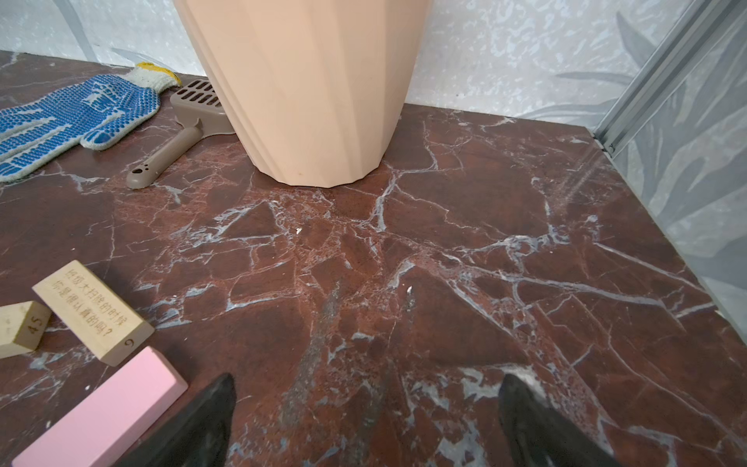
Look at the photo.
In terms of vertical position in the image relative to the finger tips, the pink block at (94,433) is further down.
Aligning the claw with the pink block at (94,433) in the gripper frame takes 12.7cm to the left and 4.7cm down.
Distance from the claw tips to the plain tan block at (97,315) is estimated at 17.2cm.
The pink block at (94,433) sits 13.5cm from the gripper's fingertips.
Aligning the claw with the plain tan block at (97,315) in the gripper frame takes 15.9cm to the left and 2.4cm down.
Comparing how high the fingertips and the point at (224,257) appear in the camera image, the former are lower.
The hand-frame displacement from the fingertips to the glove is 30.6cm to the left, 7.0cm up and 26.6cm forward.
